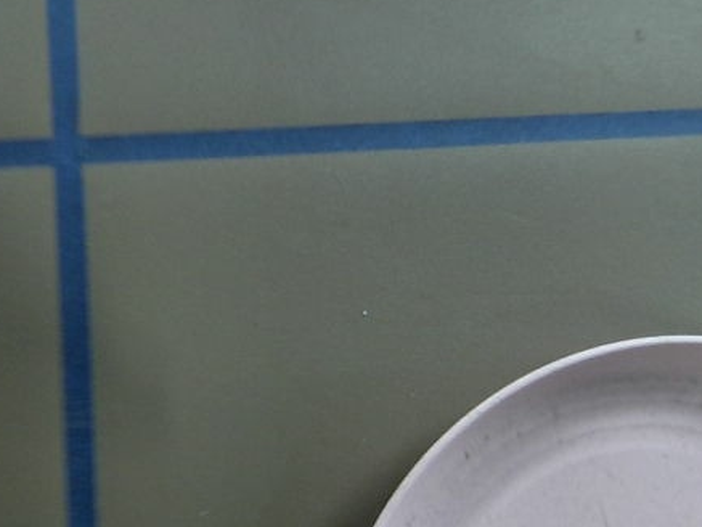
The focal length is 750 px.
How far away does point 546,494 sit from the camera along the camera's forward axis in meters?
0.26

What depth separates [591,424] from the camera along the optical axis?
0.839ft

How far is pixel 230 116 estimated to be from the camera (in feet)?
0.85

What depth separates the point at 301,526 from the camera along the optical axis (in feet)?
0.83

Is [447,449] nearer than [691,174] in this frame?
Yes

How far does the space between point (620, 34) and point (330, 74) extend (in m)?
0.11

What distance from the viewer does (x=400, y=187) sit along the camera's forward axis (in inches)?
10.50

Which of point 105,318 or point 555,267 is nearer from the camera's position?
point 105,318

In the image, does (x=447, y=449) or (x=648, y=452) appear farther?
(x=648, y=452)

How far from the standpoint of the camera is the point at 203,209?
0.845 ft

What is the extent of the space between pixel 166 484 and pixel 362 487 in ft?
0.22

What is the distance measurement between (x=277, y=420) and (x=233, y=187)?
0.08 m

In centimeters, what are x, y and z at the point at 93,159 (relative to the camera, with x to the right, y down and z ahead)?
(-8.8, -3.6, 25.4)

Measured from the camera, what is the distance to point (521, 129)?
27.4 centimetres

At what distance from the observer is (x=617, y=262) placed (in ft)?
0.90

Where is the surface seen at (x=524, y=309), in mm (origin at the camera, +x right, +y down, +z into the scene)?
(61, 16, 268)

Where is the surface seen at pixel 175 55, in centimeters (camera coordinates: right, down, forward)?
(-6.1, -7.2, 26.0)

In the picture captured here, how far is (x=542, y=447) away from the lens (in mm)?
254

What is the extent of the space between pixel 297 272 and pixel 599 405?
11.2cm

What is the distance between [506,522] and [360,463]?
0.05 meters

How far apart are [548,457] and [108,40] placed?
0.21m
